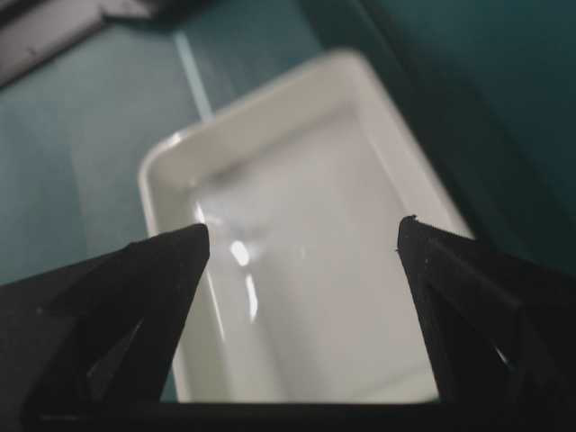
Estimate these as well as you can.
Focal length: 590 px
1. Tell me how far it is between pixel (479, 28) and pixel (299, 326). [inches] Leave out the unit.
11.7
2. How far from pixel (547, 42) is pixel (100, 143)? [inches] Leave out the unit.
17.0
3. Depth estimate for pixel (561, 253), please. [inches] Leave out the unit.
15.2
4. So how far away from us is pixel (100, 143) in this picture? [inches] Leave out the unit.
24.0
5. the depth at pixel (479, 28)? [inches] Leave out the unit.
19.7
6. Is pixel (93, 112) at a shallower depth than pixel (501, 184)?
no
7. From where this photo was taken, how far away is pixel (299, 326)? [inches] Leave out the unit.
16.9
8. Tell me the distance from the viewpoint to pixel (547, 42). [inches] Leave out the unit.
18.5
